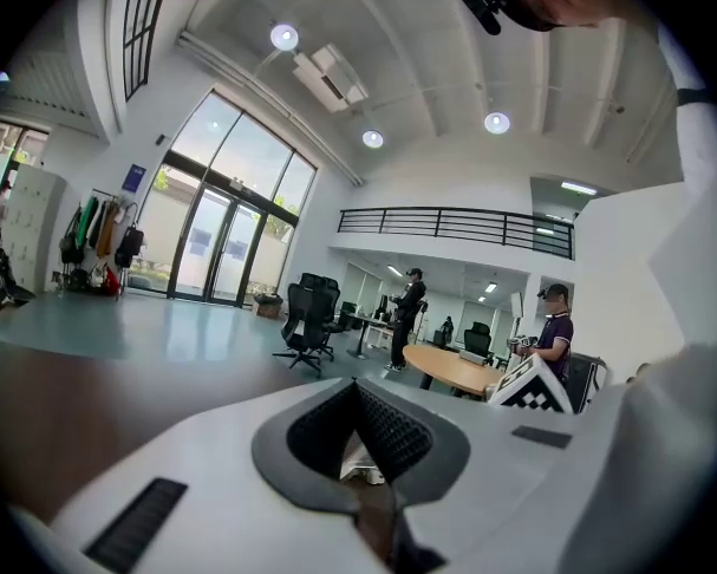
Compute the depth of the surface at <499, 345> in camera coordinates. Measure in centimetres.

Somewhere near 655.1 centimetres.

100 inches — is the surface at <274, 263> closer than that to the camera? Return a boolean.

False

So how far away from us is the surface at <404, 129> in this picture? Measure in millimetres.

It's about 4289 millimetres away.

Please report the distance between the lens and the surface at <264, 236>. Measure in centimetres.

It's 422.4 centimetres away.

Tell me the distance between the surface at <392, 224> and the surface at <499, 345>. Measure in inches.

Close to 276.2 inches.

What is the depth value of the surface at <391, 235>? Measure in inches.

184.6 inches from the camera.

